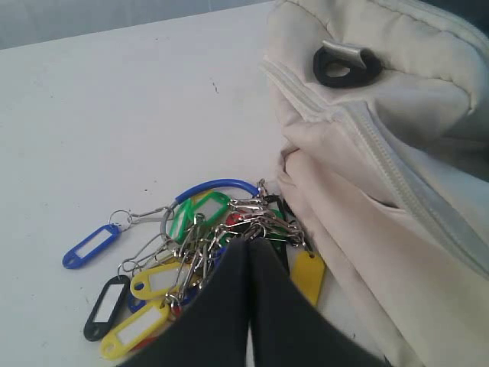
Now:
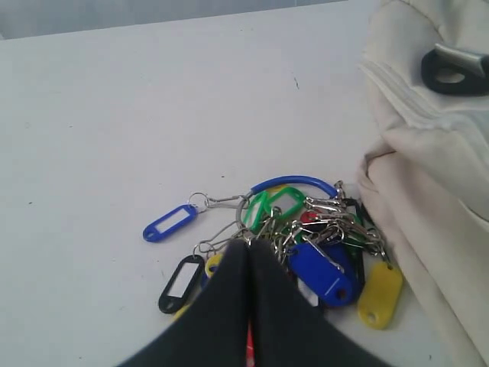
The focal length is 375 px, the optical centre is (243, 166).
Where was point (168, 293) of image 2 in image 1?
[94, 320]
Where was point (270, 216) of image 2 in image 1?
[194, 224]
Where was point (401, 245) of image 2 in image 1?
[320, 233]
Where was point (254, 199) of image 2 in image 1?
[179, 208]
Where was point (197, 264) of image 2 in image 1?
[122, 285]
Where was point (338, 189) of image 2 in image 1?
[260, 188]
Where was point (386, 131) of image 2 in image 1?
[286, 127]
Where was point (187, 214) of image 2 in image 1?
[109, 234]
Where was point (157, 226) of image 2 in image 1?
[77, 251]
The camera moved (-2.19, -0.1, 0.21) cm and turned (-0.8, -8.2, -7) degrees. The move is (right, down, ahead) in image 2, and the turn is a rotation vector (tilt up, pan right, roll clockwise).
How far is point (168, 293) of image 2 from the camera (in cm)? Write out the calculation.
In image 1: (94, 320)
Lens distortion: small
Corrected for the turn = (94, 320) rotated by (0.8, 8.2, 7) degrees = (138, 292)
Shift in x = 138 - 168 = -30 px
Pixels from centre = 138 - 243 = -105 px
Depth = (focal length * move right - pixels from centre * move ahead) / shift = (375 * (-2.19) - (-105) * 0.21) / (-30) = (-821.25 - (-22.05)) / (-30) = -799.2 / (-30) = 26.6 cm
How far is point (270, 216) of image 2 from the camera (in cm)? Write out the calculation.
In image 1: (194, 224)
Lens distortion: small
Corrected for the turn = (194, 224) rotated by (0.8, 8.2, 7) degrees = (242, 215)
Shift in x = 242 - 270 = -28 px
Pixels from centre = 242 - 243 = -1 px
Depth = (focal length * move right - pixels from centre * move ahead) / shift = (375 * (-2.19) - (-1) * 0.21) / (-28) = (-821.25 - (-0.21)) / (-28) = -821.04 / (-28) = 29.3 cm
